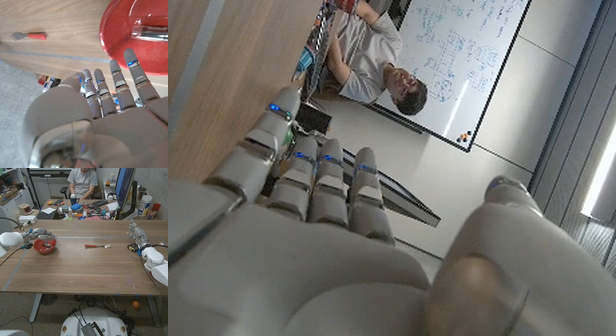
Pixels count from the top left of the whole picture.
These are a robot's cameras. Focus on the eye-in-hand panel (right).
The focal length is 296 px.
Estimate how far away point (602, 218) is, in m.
1.576
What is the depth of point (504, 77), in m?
2.184
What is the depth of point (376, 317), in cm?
5.6
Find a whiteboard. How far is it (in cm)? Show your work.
Position in the image: (472, 33)
Endpoints: (396, 16), (506, 61)
Size in pixels = √((506 − 396)² + (61 − 16)²) = 119 px
Real size ≈ 76.9 cm
Depth = focal length × real size / size in pixels = 296 × 76.9 / 119 = 191.3 cm
